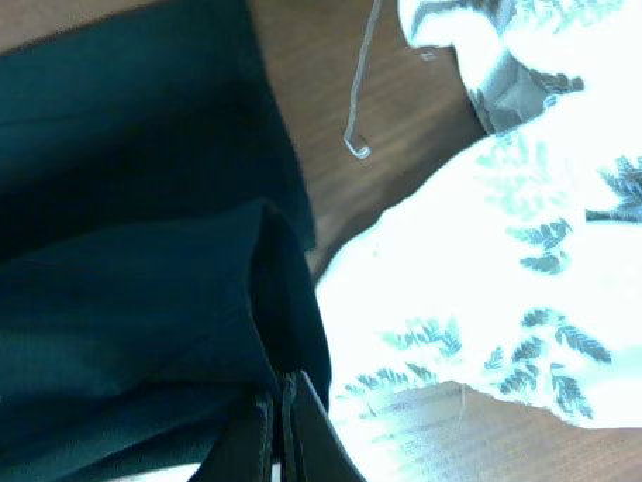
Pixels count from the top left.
point (259, 409) depth (from camera) (metres):
0.07
the leaf-print fabric at pixel (563, 257) distance to camera (metres):
0.19
deeper object, point (576, 40) vs point (197, 307):
point (197, 307)
estimated depth of point (309, 429) (metres):
0.07
point (2, 174) range from camera (metres):
0.20
